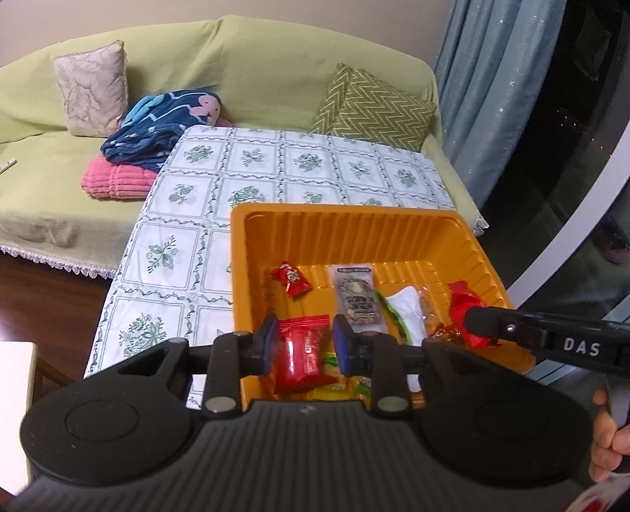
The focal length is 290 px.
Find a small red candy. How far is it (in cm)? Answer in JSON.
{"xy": [290, 279], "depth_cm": 28.3}
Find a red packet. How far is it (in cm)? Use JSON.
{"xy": [465, 310], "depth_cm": 18.5}
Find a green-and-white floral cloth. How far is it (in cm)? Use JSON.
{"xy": [189, 244], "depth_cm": 30.7}
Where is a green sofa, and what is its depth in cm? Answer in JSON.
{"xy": [256, 71], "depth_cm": 96.1}
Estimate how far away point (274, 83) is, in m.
0.998
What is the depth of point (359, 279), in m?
0.293
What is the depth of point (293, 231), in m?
0.289
